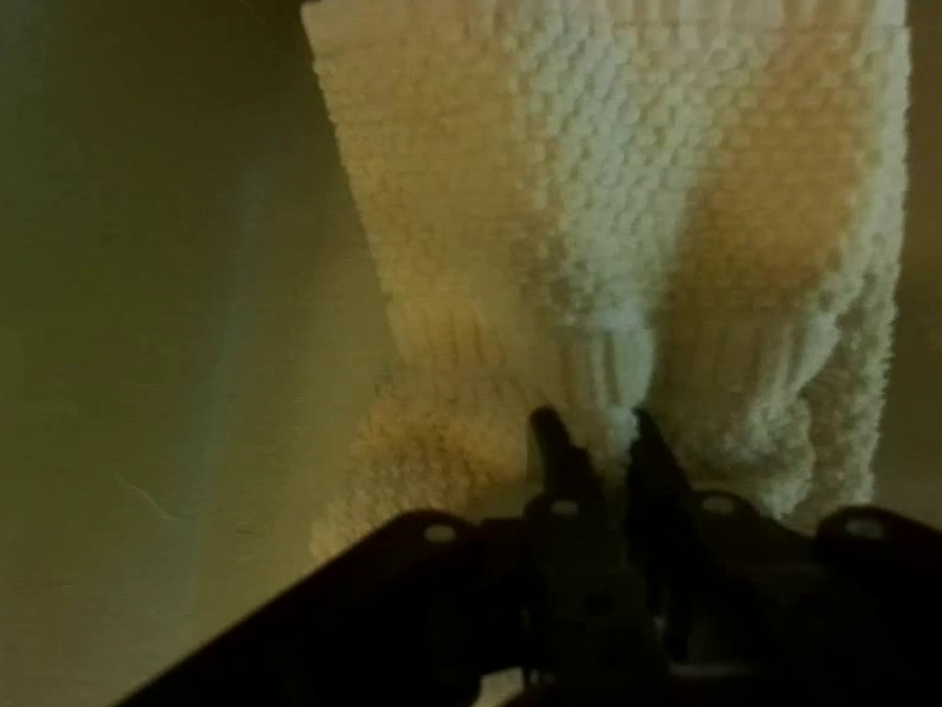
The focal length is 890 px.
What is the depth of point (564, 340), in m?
0.155
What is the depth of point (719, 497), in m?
0.130
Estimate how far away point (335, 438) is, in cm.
47.2
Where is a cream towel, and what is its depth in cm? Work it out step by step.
Location: (621, 120)
Endpoints: (373, 256), (898, 246)
Span in pixels = √((898 - 373)² + (256 - 246)²) = 525 px
Real span ≈ 9.4 cm
Depth = focal length × real span / span in pixels = 890 × 9.4 / 525 = 15.9 cm
